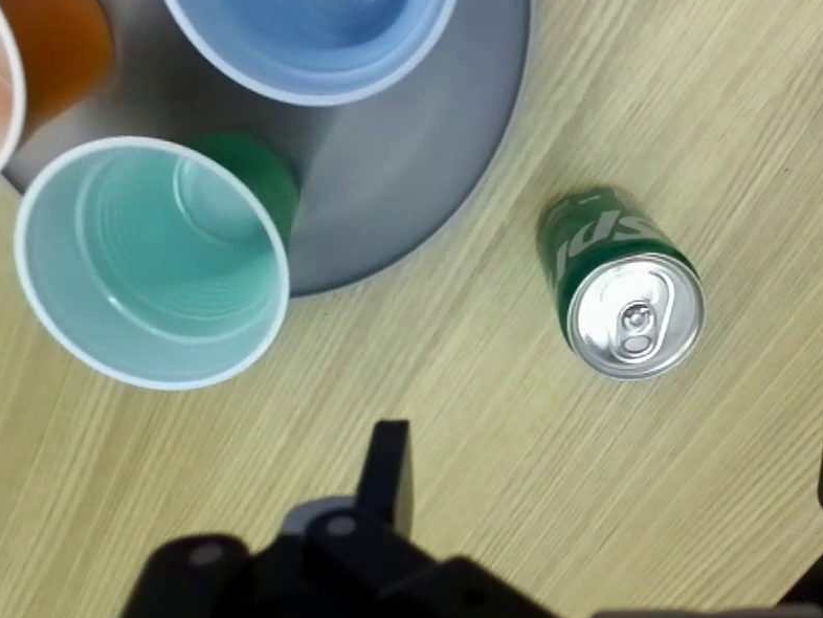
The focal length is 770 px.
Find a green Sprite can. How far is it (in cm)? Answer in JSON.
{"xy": [627, 291], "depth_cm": 29.5}
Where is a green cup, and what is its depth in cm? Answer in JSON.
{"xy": [157, 218], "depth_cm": 32.2}
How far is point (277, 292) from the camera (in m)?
0.283
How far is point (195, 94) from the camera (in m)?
0.358
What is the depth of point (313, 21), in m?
0.328
